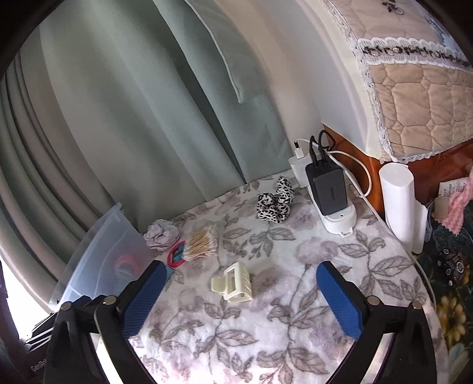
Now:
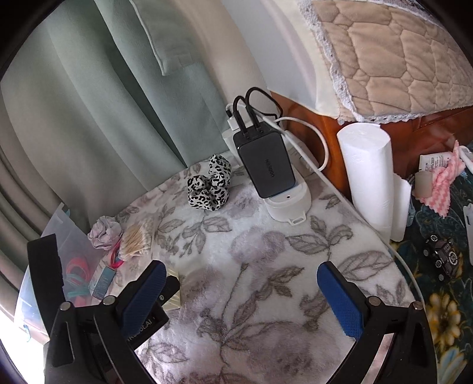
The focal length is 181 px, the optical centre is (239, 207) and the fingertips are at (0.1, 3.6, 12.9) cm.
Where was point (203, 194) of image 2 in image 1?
[272, 209]
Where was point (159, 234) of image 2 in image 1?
[224, 240]
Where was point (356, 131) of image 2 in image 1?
[391, 170]
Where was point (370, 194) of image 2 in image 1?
[399, 216]
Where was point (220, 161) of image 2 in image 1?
[287, 183]
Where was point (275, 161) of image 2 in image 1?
[337, 189]
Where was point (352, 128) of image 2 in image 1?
[389, 168]
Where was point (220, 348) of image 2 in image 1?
[288, 328]
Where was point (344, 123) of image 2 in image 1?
[384, 163]
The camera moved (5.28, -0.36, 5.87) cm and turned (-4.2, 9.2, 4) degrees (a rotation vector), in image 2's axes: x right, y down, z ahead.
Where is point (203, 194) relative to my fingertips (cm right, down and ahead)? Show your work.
Match in image 1: (272, 209)
Lens distortion: small
With the camera's turn undone = (272, 209) rotated by (4.2, -9.2, -4) degrees = (242, 195)
Disparity in x = 242 - 203 = 39 px
Pixels from centre = 242 - 239 = 3 px
Depth = (focal length * move right - pixels from centre * move ahead) / disparity = (181 * 5.28 - 3 * 5.87) / 39 = (955.68 - 17.61) / 39 = 938.07 / 39 = 24.1 cm
Right of the camera = (x - centre x) * depth / focal length = (203 - 239) * 24.1 / 181 = -4.8 cm
Down from the camera = (y - centre y) * depth / focal length = (194 - 207) * 24.1 / 181 = -1.7 cm
Offset = (right, down, depth) - fingertips = (-4.8, -1.7, 24.1) - (0.1, 3.6, 12.9) = (-4.9, -5.3, 11.2) cm
If I closed now, would that point be between the fingertips? no
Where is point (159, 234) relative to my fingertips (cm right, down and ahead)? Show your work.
Match in image 1: (224, 240)
Lens distortion: too large to triangulate
Estimated depth ≈ 27.7 cm
Right of the camera ≈ -13.3 cm
Down from the camera ≈ 4.5 cm
Offset = (right, down, depth) - fingertips = (-13.3, 4.5, 27.7) - (0.1, 3.6, 12.9) = (-13.4, 0.9, 14.8) cm
If I closed now, would that point be between the fingertips? no
